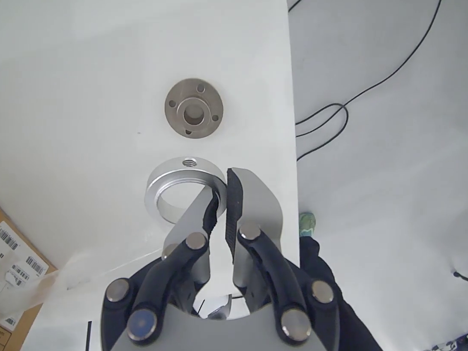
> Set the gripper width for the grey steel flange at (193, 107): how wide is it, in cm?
5.4cm
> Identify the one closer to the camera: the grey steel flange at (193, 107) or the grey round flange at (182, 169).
the grey round flange
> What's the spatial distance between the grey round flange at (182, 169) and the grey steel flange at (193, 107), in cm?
9.3cm
